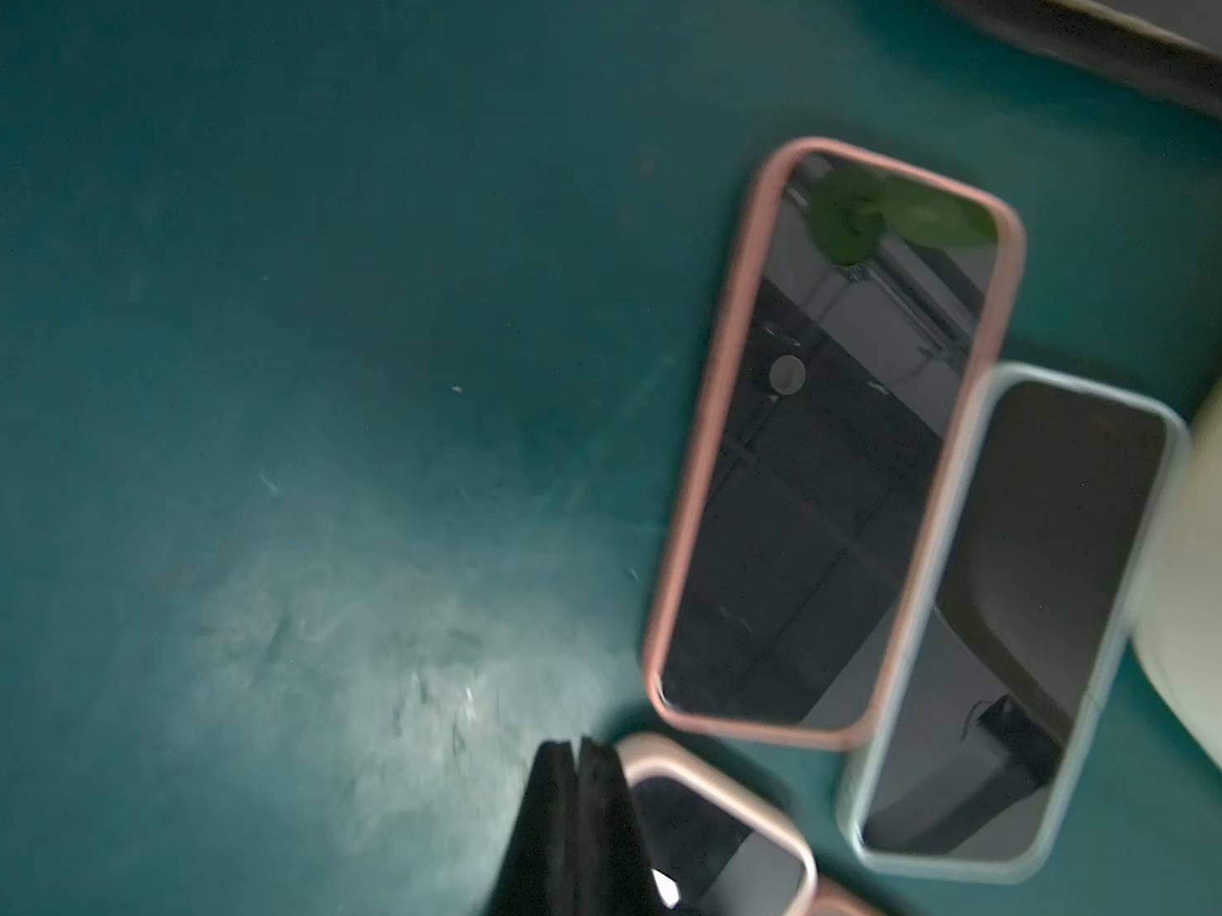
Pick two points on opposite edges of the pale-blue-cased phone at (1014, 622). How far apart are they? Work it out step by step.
Real size ~ 15.7 cm
Opposite edges: (923, 877), (1100, 384)
Apparent size = sqrt((1100 - 923)**2 + (877 - 384)**2) = 524 px
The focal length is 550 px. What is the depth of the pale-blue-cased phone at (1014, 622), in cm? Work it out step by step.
Depth = focal length * real size / apparent size = 550 * 15.7 / 524 = 16.5 cm
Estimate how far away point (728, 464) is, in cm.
15.2
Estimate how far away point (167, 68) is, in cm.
12.2
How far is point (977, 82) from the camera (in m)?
0.149
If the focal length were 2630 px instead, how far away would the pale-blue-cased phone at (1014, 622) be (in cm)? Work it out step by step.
Depth = focal length * real size / apparent size = 2630 * 15.7 / 524 = 78.8 cm
